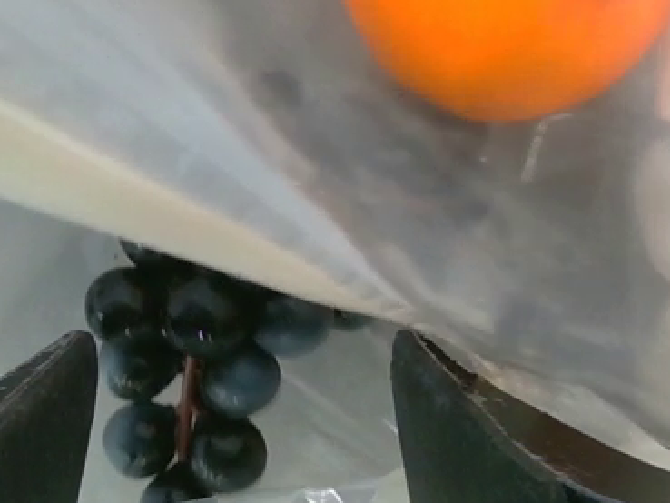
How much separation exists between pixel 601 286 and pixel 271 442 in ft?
0.349

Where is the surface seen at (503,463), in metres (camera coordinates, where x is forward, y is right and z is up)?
(0.086, 0.020, -0.025)

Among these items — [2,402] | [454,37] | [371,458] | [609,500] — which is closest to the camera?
[609,500]

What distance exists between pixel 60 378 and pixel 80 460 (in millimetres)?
22

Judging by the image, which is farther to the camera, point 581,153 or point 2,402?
point 581,153

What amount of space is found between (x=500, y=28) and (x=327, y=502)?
147 millimetres

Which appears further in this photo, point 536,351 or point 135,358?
point 536,351

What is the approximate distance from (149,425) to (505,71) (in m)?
0.124

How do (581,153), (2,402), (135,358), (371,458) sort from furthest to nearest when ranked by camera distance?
(371,458)
(581,153)
(135,358)
(2,402)

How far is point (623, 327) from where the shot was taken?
19.7cm

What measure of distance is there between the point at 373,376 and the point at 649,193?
90 millimetres

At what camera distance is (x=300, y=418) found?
220 mm

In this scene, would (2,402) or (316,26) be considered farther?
(316,26)

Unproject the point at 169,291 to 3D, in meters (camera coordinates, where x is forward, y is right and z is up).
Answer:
(0.168, -0.040, -0.010)

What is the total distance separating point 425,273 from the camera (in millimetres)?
197

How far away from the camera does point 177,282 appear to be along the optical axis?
16.8cm

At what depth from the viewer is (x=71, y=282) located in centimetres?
23.2

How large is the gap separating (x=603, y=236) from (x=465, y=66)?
0.071 meters

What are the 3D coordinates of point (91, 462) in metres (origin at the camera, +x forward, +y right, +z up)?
(0.237, -0.084, -0.072)

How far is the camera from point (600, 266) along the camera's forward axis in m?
0.197

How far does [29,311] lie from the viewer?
0.235 meters

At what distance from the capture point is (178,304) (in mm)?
167

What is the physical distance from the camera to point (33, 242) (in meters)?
0.232
